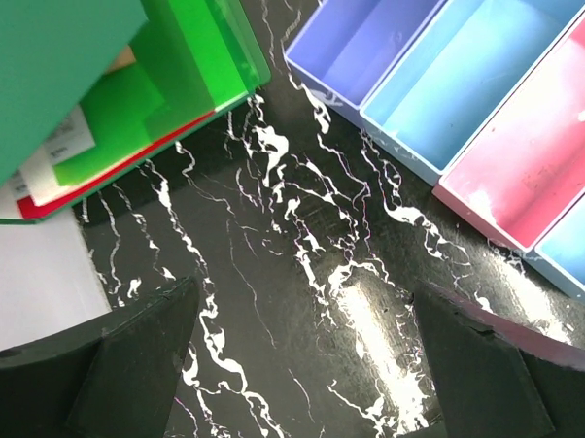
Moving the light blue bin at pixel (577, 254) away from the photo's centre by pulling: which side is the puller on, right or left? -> right
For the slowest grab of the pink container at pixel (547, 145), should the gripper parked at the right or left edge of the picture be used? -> left
